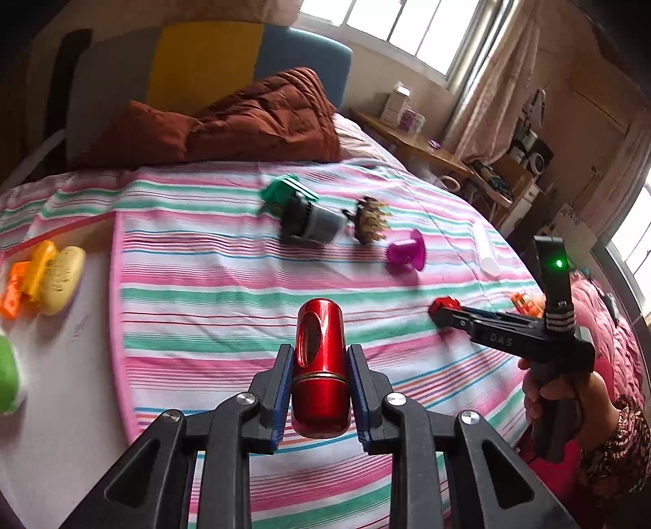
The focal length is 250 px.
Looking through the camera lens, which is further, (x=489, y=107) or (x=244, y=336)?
(x=489, y=107)

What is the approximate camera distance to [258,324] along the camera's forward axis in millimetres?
197

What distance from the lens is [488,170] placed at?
51.12 inches

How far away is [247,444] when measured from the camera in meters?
0.062

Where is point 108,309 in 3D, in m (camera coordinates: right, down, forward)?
(-0.173, 0.021, 0.149)

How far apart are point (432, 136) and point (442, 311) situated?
1.635m

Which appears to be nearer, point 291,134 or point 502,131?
point 291,134

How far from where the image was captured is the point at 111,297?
0.131 metres

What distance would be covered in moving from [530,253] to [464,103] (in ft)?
5.326

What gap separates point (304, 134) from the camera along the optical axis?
416 mm

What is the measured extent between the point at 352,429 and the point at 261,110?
1.689 ft

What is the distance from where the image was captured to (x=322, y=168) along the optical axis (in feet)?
1.378

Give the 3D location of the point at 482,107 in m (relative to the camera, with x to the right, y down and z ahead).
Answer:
(1.016, -1.104, 1.017)

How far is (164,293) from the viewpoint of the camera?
18.4 centimetres

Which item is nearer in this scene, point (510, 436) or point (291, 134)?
point (510, 436)

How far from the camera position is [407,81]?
1031 mm

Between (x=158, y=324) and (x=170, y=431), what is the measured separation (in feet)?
0.449

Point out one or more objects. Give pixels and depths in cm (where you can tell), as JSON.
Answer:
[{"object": "pink-rimmed tray", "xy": [116, 309], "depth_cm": 13.6}, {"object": "green toy", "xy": [6, 374]}, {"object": "red metal cylinder", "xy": [321, 362], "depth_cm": 10.3}]
